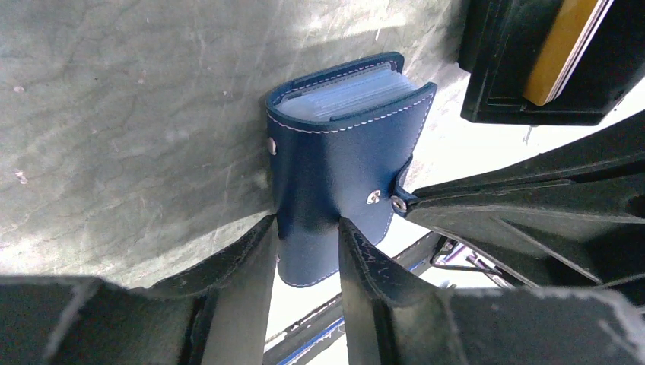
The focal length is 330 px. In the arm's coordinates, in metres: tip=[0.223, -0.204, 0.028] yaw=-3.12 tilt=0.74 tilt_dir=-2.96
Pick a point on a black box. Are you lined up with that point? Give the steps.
Black box: pixel (532, 106)
Going straight down, the gripper lands at: (308, 223)
Error right in the image ≈ 0.123 m
Error up in the image ≈ 0.027 m
Image right, in the arm's axes = (cos(yaw), sin(yaw)) = (cos(-3.12), sin(-3.12)) = (-1.000, -0.022)
Image up, in the arm's axes = (-sin(yaw), cos(yaw)) = (0.022, -1.000)
Move = error right × image right + error up × image up = 0.123 × (-1.000, -0.022) + 0.027 × (0.022, -1.000) = (-0.122, -0.030) m
Goal = tip + move = (0.223, -0.204) + (-0.122, -0.030) = (0.101, -0.234) m
Length of the move = √((-0.122)² + (-0.030)²) = 0.126 m
Lined up (within 0.02 m)? 0.126 ≥ 0.02, so no
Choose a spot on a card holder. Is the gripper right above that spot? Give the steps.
Card holder: pixel (334, 152)
Going straight down, the gripper lands at: (308, 223)
Error right in the image ≈ 0.005 m
Error up in the image ≈ 0.044 m
Image right, in the arm's axes = (cos(yaw), sin(yaw)) = (cos(-3.12), sin(-3.12)) = (-1.000, -0.022)
Image up, in the arm's axes = (-sin(yaw), cos(yaw)) = (0.022, -1.000)
Move = error right × image right + error up × image up = 0.005 × (-1.000, -0.022) + 0.044 × (0.022, -1.000) = (-0.004, -0.044) m
Goal = tip + move = (0.223, -0.204) + (-0.004, -0.044) = (0.219, -0.248) m
Length of the move = √((-0.004)² + (-0.044)²) = 0.044 m
Lined up (within 0.02 m)? 0.044 ≥ 0.02, so no
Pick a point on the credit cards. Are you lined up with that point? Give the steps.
Credit cards: pixel (560, 49)
Going straight down, the gripper lands at: (308, 223)
Error right in the image ≈ 0.115 m
Error up in the image ≈ 0.060 m
Image right, in the arm's axes = (cos(yaw), sin(yaw)) = (cos(-3.12), sin(-3.12)) = (-1.000, -0.022)
Image up, in the arm's axes = (-sin(yaw), cos(yaw)) = (0.022, -1.000)
Move = error right × image right + error up × image up = 0.115 × (-1.000, -0.022) + 0.060 × (0.022, -1.000) = (-0.114, -0.063) m
Goal = tip + move = (0.223, -0.204) + (-0.114, -0.063) = (0.109, -0.267) m
Length of the move = √((-0.114)² + (-0.063)²) = 0.130 m
Lined up (within 0.02 m)? 0.130 ≥ 0.02, so no
